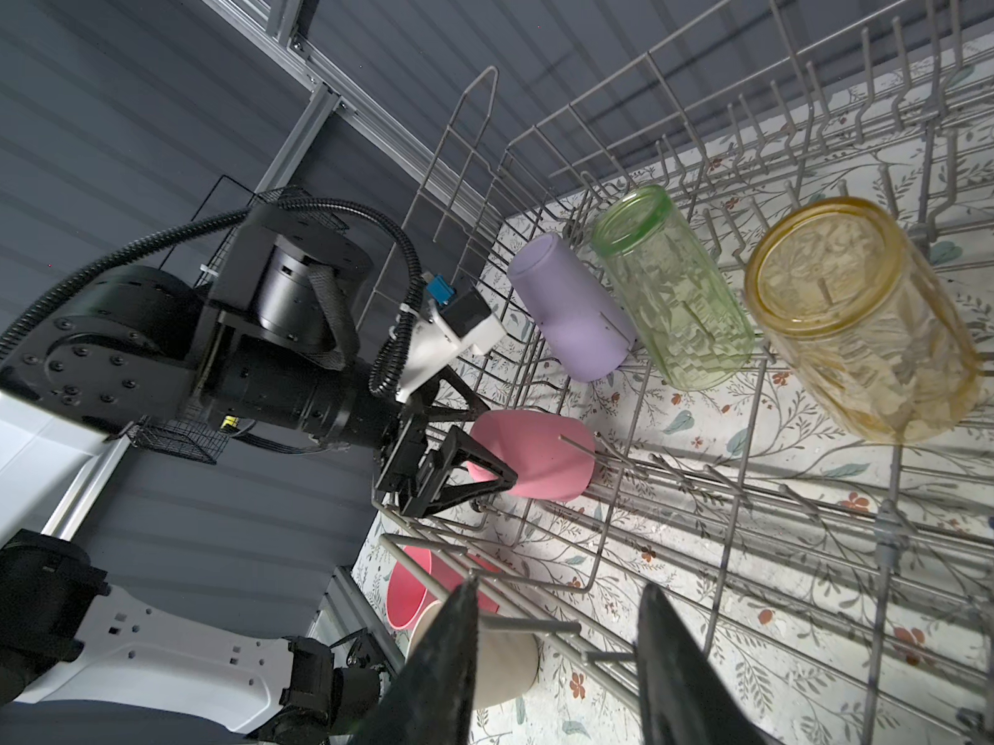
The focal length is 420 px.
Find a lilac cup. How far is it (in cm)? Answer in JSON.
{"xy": [588, 332], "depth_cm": 39.7}
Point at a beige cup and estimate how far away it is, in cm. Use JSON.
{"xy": [509, 657], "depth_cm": 37.2}
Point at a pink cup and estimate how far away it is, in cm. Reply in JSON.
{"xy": [517, 433], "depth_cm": 36.2}
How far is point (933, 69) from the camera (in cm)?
36.2
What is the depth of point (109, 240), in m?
0.584
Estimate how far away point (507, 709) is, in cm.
40.5
